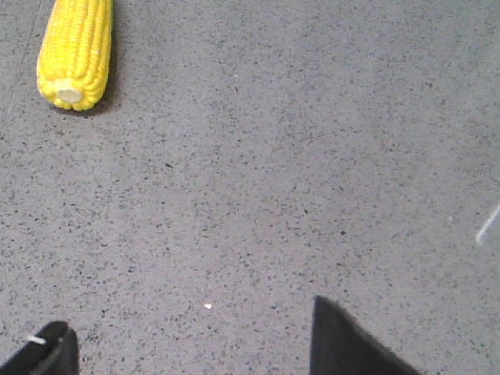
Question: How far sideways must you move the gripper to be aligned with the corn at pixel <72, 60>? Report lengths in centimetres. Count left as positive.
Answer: 8.7

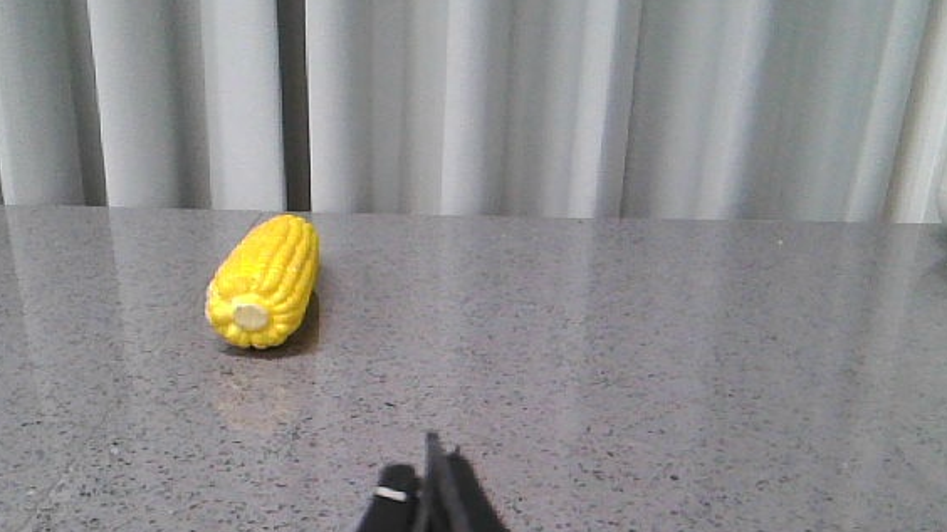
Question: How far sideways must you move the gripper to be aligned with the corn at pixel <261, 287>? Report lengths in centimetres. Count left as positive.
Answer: 8.2

